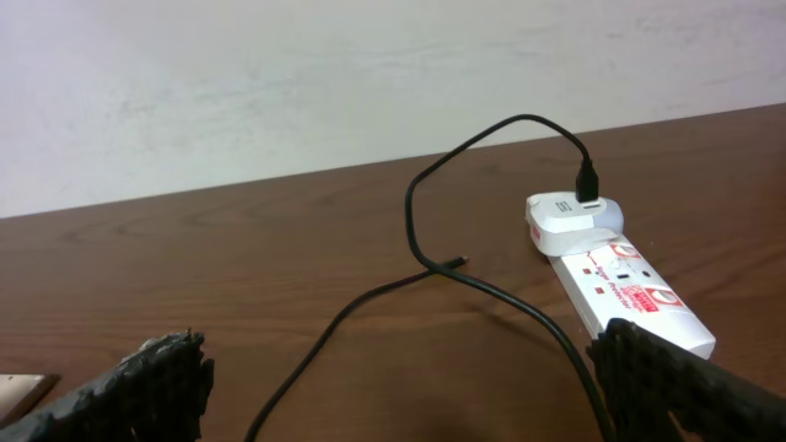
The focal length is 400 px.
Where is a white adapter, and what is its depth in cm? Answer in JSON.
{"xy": [574, 226], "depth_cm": 31.4}
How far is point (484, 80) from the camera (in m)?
0.555
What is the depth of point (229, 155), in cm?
62.0
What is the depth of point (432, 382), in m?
0.277
